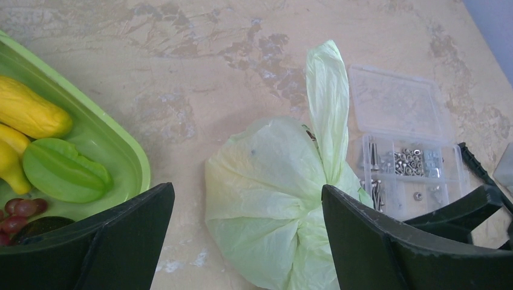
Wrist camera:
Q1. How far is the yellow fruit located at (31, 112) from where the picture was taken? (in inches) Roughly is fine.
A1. 11 in.

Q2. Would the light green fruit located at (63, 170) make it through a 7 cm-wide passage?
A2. Yes.

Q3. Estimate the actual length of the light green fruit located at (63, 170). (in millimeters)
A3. 94 mm.

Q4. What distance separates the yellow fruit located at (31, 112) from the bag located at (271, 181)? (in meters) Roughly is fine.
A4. 0.27 m.

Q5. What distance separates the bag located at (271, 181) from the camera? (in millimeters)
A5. 272 mm.

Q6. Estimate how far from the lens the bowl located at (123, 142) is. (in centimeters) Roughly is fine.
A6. 28 cm.

